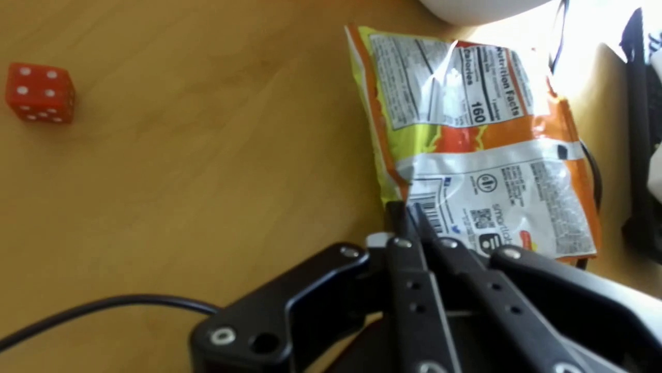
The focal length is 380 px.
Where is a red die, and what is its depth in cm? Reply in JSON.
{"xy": [40, 92], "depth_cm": 12.6}
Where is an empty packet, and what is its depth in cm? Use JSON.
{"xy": [481, 139], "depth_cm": 17.3}
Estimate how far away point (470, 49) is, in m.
0.187
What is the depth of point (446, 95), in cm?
17.6
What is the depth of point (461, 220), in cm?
16.3
